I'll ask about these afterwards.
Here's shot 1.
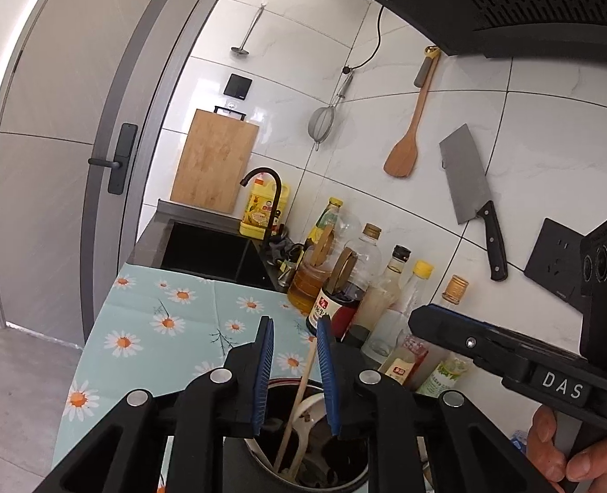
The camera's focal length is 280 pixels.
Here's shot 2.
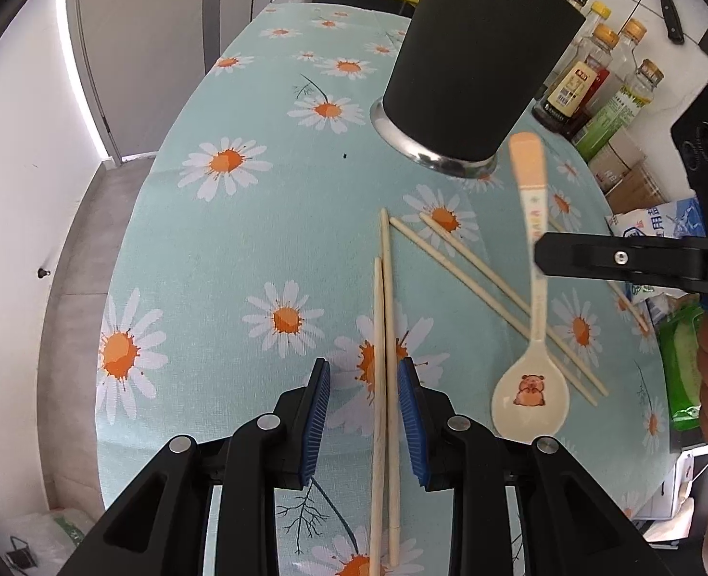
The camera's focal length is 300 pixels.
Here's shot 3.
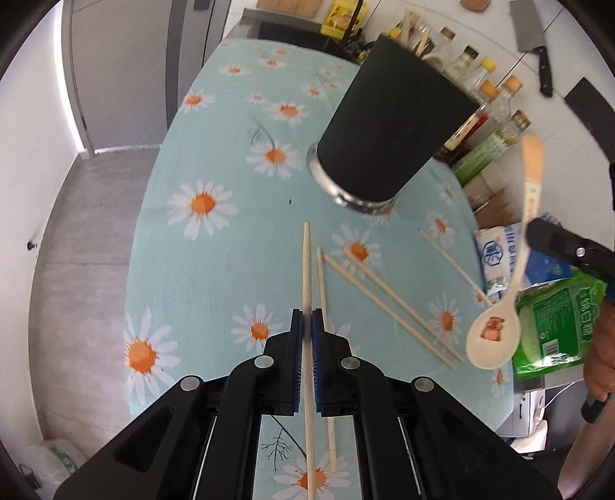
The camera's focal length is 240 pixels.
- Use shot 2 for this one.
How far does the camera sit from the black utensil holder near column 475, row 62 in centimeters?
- 12.8 cm
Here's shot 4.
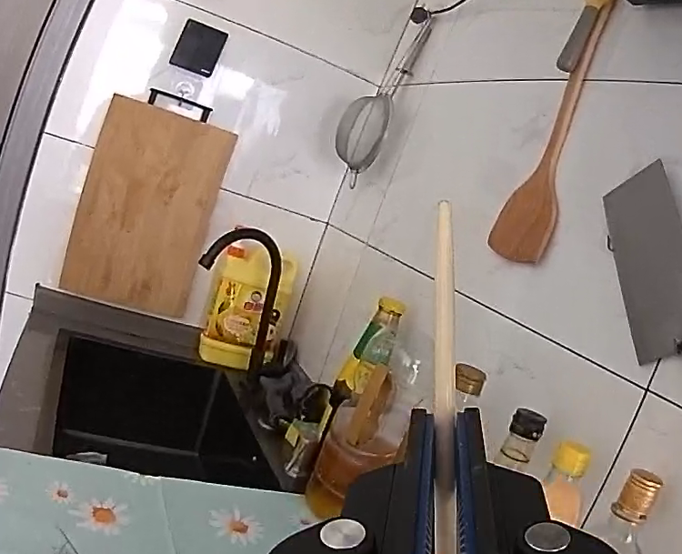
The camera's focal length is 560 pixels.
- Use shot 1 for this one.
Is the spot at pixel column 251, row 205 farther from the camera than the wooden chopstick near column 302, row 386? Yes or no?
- Yes
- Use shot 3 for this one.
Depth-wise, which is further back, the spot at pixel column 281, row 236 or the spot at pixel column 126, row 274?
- The spot at pixel column 126, row 274
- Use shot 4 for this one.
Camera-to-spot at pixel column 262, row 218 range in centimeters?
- 109.0 cm
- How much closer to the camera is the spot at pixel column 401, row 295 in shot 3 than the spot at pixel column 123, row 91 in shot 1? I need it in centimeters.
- 53.5 cm
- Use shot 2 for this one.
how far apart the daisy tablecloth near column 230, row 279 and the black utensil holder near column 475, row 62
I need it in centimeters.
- 18.5 cm
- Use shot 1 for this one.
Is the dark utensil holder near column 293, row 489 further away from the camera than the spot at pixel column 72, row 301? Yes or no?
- No
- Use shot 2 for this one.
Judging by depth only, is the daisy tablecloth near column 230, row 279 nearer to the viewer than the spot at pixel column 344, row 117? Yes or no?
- Yes
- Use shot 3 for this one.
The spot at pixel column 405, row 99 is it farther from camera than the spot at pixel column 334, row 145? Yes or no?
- No
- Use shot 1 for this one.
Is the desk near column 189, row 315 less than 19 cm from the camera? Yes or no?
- No
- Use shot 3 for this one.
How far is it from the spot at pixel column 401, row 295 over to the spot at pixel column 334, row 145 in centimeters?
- 15.9 cm
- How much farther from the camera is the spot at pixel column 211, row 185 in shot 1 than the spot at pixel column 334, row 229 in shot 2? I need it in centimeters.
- 82.0 cm
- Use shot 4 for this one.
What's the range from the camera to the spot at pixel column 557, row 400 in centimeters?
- 52.1 cm
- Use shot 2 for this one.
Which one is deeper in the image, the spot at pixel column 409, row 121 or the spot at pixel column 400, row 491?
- The spot at pixel column 409, row 121
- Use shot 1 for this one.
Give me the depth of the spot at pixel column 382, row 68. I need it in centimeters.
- 72.5 cm
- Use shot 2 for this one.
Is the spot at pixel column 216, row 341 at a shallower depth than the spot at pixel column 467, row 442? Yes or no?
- No
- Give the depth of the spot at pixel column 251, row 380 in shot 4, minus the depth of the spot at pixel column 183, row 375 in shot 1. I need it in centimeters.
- 65.8 cm
